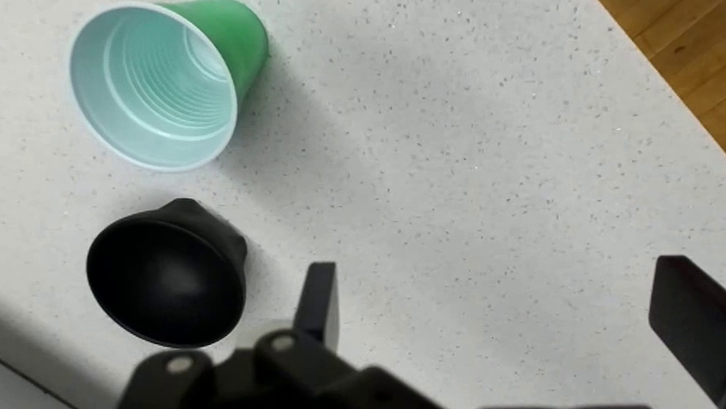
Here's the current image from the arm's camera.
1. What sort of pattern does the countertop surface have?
It is whitish with small darker speckles scattered across it.
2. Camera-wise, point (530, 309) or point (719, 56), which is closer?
The nearer one is point (530, 309).
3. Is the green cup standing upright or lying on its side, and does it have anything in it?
It appears tipped toward the camera with its open mouth showing, and it looks empty.
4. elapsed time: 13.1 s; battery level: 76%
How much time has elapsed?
13.1 s
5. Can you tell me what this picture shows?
It shows a green cup with a pale inside and a black bowl-like object on a light counter, with dark gripper parts at the edge and a bit of wooden floor in the corner.
